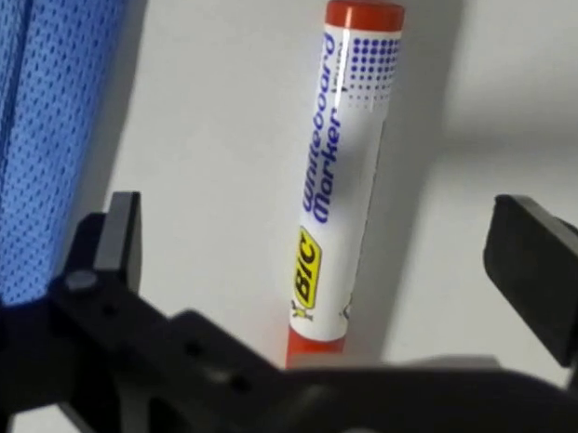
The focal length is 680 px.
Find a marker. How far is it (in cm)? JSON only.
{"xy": [363, 23], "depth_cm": 17.3}
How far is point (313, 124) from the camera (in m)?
0.189
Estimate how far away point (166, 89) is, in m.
0.206
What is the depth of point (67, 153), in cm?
20.9
